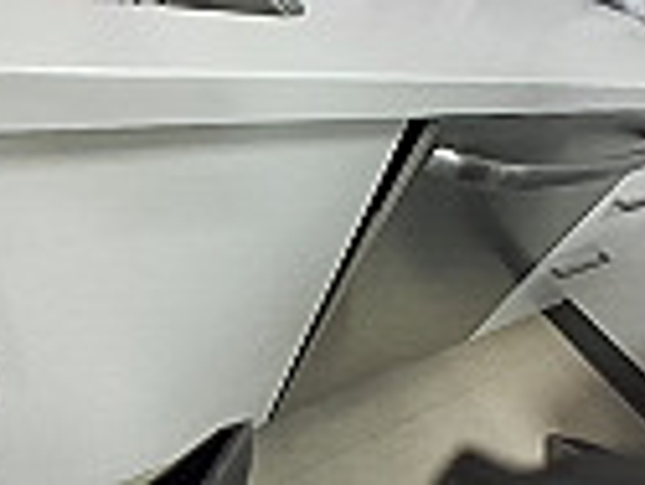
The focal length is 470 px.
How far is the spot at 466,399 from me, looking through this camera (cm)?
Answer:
129.0cm
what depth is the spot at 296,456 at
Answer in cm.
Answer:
104.2cm
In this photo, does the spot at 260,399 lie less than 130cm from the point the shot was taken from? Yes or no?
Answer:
yes
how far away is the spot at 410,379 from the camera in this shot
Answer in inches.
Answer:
50.5in
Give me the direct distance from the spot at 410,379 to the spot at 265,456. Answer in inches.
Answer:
18.0in
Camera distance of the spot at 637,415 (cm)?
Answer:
142.5cm
